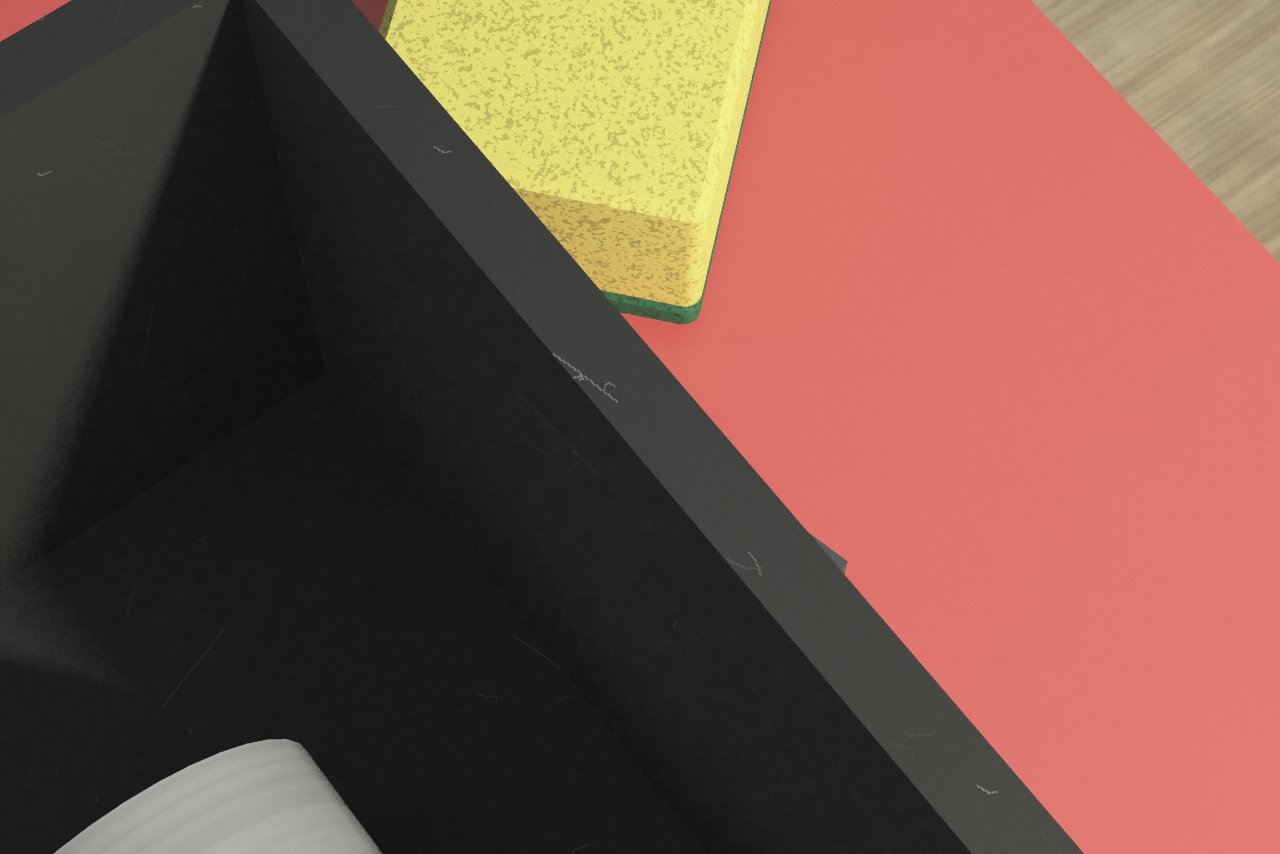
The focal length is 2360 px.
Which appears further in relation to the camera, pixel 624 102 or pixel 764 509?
pixel 624 102

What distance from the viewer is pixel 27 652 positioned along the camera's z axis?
39.0 cm

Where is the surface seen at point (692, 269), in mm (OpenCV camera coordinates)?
(9, -27, 402)

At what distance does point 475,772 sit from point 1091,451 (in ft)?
0.40

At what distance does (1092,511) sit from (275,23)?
6.95 inches

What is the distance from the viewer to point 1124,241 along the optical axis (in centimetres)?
43.1

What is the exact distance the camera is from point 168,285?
0.35 m

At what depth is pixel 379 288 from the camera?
0.34 metres

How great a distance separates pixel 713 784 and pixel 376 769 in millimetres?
65

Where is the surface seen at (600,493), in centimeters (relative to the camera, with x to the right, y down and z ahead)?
(-0.5, 0.9, 30.4)

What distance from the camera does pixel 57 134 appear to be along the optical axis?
1.008 feet

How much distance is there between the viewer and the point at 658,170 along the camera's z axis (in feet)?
1.27

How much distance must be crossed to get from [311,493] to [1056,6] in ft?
2.79

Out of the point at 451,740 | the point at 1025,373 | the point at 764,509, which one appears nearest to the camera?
the point at 764,509

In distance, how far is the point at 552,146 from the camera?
39.0 centimetres

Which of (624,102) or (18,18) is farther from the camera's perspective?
(18,18)

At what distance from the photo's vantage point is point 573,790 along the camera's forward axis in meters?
0.38

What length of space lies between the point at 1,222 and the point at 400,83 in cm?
5.9

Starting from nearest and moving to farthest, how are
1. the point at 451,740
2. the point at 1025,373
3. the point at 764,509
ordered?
the point at 764,509
the point at 451,740
the point at 1025,373

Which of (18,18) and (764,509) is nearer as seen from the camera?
(764,509)

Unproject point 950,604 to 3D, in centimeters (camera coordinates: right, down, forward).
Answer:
(5.3, 3.0, 40.1)

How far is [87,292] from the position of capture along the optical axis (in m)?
0.34

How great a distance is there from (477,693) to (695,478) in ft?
0.40
